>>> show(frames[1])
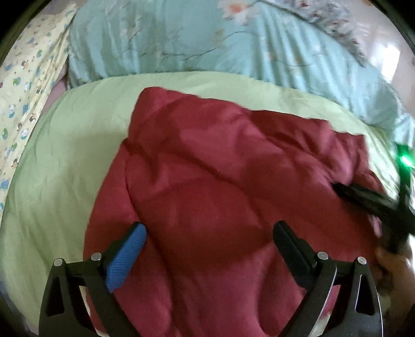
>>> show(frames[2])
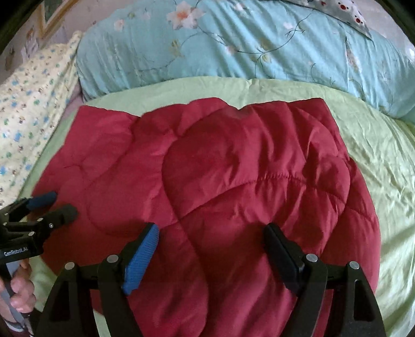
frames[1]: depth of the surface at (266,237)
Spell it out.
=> four inches
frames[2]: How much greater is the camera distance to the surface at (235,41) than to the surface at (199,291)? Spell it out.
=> eleven inches
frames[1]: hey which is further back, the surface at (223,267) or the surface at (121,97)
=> the surface at (121,97)
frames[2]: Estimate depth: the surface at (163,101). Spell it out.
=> seventeen inches
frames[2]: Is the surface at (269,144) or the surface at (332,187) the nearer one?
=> the surface at (332,187)
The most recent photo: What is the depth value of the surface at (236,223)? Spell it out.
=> four inches
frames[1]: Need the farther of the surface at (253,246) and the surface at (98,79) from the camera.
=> the surface at (98,79)
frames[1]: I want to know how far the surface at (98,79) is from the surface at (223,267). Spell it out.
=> twenty-six inches
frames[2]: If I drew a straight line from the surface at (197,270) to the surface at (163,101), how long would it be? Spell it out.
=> seventeen inches
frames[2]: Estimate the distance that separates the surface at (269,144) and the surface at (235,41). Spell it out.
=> sixteen inches
